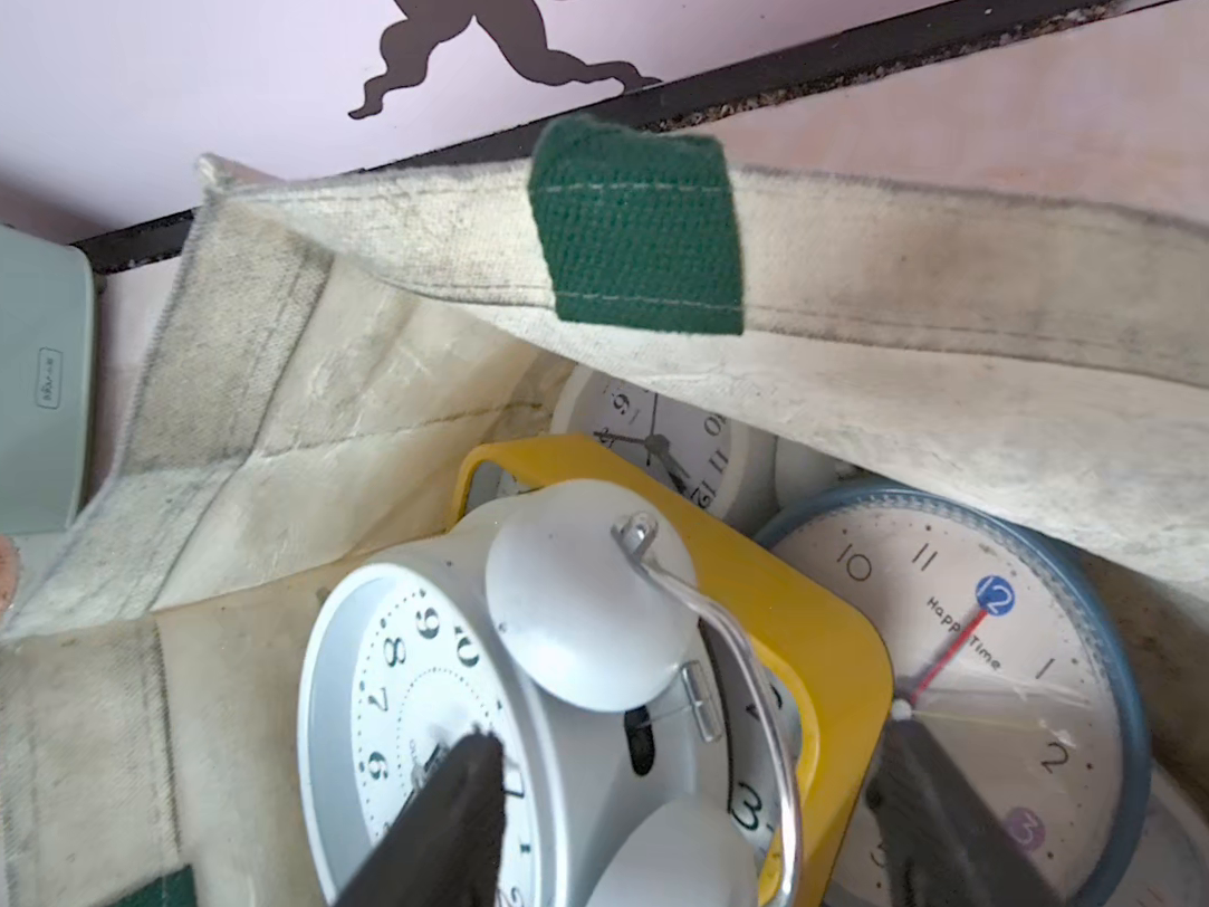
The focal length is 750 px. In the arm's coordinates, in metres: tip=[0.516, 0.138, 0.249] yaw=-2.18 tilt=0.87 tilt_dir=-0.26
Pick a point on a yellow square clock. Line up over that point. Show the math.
Yellow square clock: pixel (804, 619)
Going straight down, the gripper lands at: (868, 699)
Error right in the picture ≈ -0.015 m
Error up in the picture ≈ 0.020 m
Picture right, in the arm's axes = (cos(yaw), sin(yaw)) = (cos(-2.18), sin(-2.18)) = (-0.572, -0.820)
Picture up, in the arm's axes = (-sin(yaw), cos(yaw)) = (0.820, -0.572)
Move = error right · picture right + error up · picture up = -0.015 · (-0.572, -0.820) + 0.020 · (0.820, -0.572) = (0.025, 0.001) m
Target = tip + move = (0.516, 0.138) + (0.025, 0.001) = (0.541, 0.139) m
Distance to move = √(0.025² + 0.001²) = 0.025 m
Lined up to begin with (within 0.02 m)? 0.025 ≥ 0.02, so no
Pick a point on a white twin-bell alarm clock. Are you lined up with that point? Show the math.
White twin-bell alarm clock: pixel (575, 747)
Going straight down, the gripper lands at: (868, 699)
Error right in the picture ≈ -0.050 m
Error up in the picture ≈ -0.005 m
Picture right, in the arm's axes = (cos(yaw), sin(yaw)) = (cos(-2.18), sin(-2.18)) = (-0.572, -0.820)
Picture up, in the arm's axes = (-sin(yaw), cos(yaw)) = (0.820, -0.572)
Move = error right · picture right + error up · picture up = -0.050 · (-0.572, -0.820) + (-0.005) · (0.820, -0.572) = (0.025, 0.044) m
Target = tip + move = (0.516, 0.138) + (0.025, 0.044) = (0.541, 0.182) m
Distance to move = √(0.025² + 0.044²) = 0.051 m
Lined up (within 0.02 m)? 0.051 ≥ 0.02, so no
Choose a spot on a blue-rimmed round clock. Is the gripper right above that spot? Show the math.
Blue-rimmed round clock: pixel (1005, 664)
Going straight down, the gripper lands at: (868, 699)
Error right in the picture ≈ 0.035 m
Error up in the picture ≈ 0.009 m
Picture right, in the arm's axes = (cos(yaw), sin(yaw)) = (cos(-2.18), sin(-2.18)) = (-0.572, -0.820)
Picture up, in the arm's axes = (-sin(yaw), cos(yaw)) = (0.820, -0.572)
Move = error right · picture right + error up · picture up = 0.035 · (-0.572, -0.820) + 0.009 · (0.820, -0.572) = (-0.013, -0.034) m
Target = tip + move = (0.516, 0.138) + (-0.013, -0.034) = (0.503, 0.104) m
Distance to move = √((-0.013)² + (-0.034)²) = 0.036 m
Lined up (within 0.02 m)? 0.036 ≥ 0.02, so no
